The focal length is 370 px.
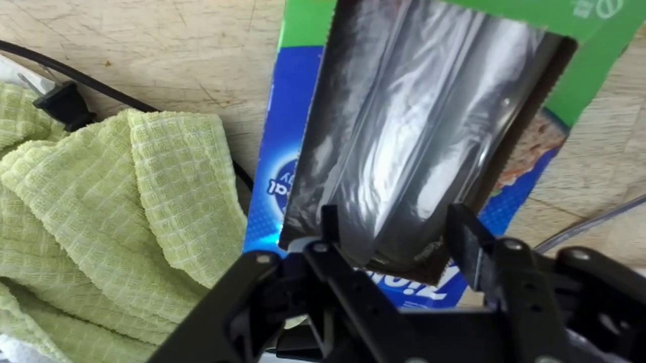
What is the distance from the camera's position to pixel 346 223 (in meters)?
0.193

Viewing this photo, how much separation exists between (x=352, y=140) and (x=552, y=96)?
0.082 metres

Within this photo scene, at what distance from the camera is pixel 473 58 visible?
0.488 ft

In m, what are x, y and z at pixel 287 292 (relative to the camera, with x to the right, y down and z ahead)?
(-0.012, 0.034, 0.116)

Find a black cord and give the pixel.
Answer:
(91, 83)

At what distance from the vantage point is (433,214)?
18.8cm

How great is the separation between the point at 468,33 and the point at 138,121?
18.9 cm

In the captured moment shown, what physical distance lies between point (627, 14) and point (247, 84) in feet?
0.621

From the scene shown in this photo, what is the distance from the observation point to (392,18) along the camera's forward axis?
0.145 m

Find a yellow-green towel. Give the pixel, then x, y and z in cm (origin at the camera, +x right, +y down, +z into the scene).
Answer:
(166,201), at (-10.4, 1.2, 24.2)

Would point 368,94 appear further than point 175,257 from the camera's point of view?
No

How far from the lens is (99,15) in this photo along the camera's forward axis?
8.78 inches

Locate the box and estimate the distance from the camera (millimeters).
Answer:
(282, 116), 164 millimeters

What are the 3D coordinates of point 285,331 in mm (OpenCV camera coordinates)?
(-36, 133, 333)

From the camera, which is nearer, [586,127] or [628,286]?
[628,286]

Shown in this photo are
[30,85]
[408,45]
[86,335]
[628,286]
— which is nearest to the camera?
[628,286]

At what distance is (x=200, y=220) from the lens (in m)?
0.254

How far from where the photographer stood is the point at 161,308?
0.266 m

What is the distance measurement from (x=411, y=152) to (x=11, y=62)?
0.828 ft

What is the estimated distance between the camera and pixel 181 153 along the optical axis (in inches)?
9.36
